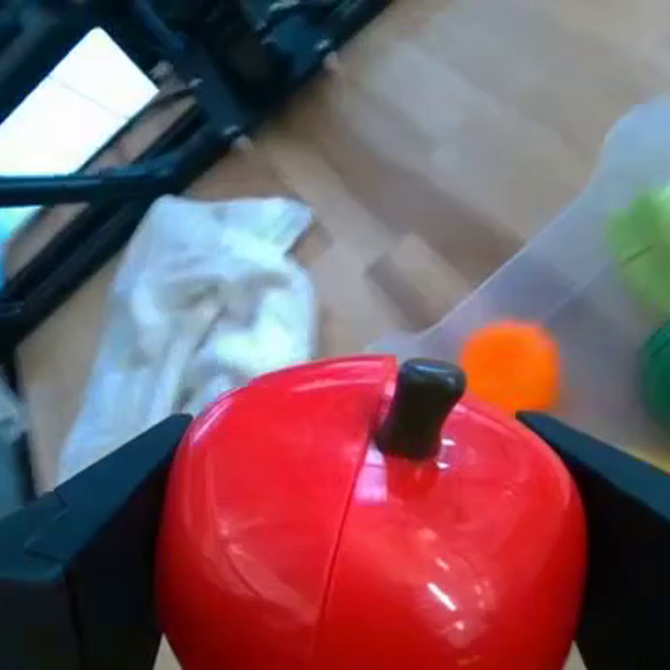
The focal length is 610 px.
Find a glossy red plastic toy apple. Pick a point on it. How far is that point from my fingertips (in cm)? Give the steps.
Where the fingertips would meet: at (357, 440), depth ≈ 10.9 cm
Glossy red plastic toy apple: at (371, 512), depth ≈ 7.0 cm
Forward = object depth - fingertip depth = 7.0 - 10.9 = -3.9 cm
Right of the fingertips ≈ -0.2 cm
Down from the fingertips ≈ 0.2 cm
Total distance = sqrt(forward^2 + right^2 + down^2) = sqrt((-3.9)^2 + (-0.2)^2 + 0.2^2) = 3.9 cm
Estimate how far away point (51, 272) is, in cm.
60.8
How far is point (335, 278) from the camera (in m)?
0.425
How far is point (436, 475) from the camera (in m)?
0.074
